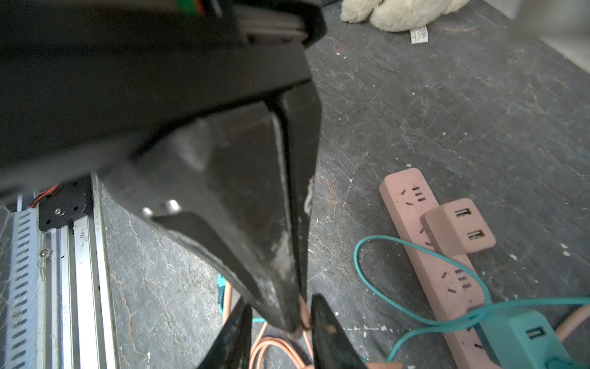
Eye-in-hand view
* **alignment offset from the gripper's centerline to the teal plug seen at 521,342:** right: 6.6 in; down: 2.7 in
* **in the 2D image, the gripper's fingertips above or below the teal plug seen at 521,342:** above
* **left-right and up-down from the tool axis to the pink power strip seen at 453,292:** right: 6.4 in; down: 3.4 in
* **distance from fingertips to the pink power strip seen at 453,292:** 7.8 in
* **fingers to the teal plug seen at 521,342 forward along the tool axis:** 0.9 in
